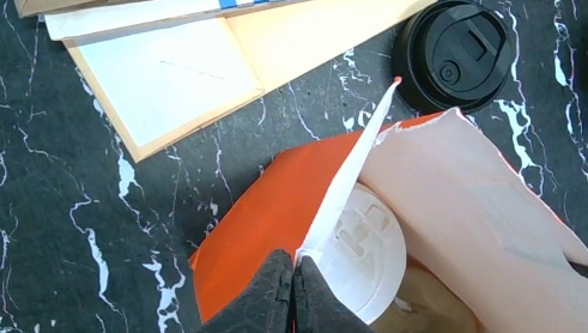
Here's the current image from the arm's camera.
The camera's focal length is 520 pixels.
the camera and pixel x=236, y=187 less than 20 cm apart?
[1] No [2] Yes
1
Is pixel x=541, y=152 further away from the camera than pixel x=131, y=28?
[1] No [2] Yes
2
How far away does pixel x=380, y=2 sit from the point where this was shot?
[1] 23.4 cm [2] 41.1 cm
2
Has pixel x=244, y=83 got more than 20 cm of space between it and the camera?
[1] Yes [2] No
1
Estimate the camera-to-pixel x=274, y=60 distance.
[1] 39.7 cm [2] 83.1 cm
1
